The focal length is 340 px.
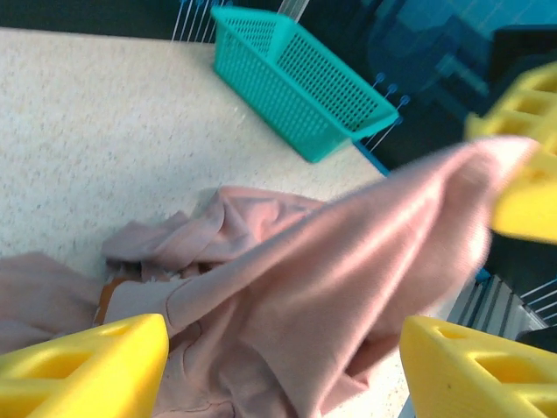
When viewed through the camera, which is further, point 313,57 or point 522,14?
point 313,57

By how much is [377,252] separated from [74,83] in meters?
0.506

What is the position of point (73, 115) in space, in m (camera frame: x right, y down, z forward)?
(-0.260, -0.119, 0.427)

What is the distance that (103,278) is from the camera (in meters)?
0.322

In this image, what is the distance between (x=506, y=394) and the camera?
56mm

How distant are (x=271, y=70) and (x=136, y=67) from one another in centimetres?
22.2

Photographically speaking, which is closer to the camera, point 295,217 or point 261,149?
point 295,217

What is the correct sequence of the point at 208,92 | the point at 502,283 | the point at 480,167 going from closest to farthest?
the point at 480,167 < the point at 208,92 < the point at 502,283

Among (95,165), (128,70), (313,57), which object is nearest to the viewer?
(95,165)

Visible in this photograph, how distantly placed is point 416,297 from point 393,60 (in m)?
0.699

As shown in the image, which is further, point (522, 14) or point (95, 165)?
point (522, 14)

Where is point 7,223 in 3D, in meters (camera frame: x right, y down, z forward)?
(-0.250, 0.013, 0.311)

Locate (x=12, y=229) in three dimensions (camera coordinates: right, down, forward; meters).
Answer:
(-0.244, 0.018, 0.309)

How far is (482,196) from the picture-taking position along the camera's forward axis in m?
0.106

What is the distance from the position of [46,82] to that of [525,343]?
2.224 feet

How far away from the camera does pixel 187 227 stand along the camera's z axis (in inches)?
13.79

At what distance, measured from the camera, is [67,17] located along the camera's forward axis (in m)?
0.507

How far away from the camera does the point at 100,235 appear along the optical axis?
1.135 feet

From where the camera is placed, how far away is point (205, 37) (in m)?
0.711

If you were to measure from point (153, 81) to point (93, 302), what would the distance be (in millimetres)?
392

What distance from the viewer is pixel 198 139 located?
0.514 metres

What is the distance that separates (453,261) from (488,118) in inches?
2.15

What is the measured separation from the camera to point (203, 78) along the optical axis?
2.070 feet
